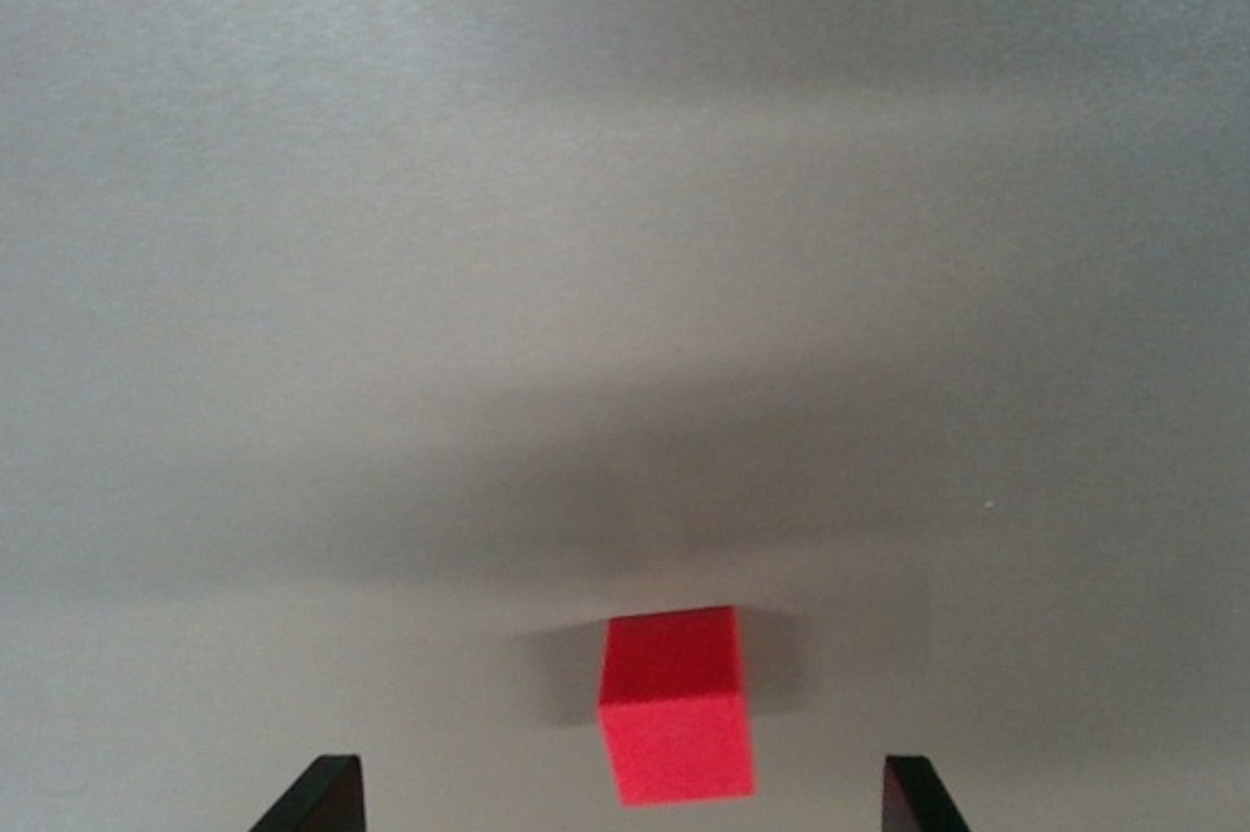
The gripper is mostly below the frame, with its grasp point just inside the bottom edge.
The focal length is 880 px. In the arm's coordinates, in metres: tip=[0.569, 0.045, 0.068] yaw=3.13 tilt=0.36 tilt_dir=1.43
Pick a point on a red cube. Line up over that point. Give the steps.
Red cube: at (678, 708)
Going straight down, the gripper lands at: (650, 605)
Offset right in the image ~ 0.008 m
Offset up in the image ~ -0.008 m
Image right, in the arm's axes = (cos(yaw), sin(yaw)) = (cos(3.13), sin(3.13)) = (-1.000, 0.012)
Image up, in the arm's axes = (-sin(yaw), cos(yaw)) = (-0.012, -1.000)
Move = offset right * image right + offset up * image up = 0.008 * (-1.000, 0.012) + (-0.008) * (-0.012, -1.000) = (-0.008, 0.008) m
New position = tip + move = (0.569, 0.045) + (-0.008, 0.008) = (0.561, 0.053) m
Distance to move = sqrt((-0.008)**2 + 0.008**2) = 0.011 m
Lined up before moving (within 0.02 m)? 0.011 < 0.02, so yes
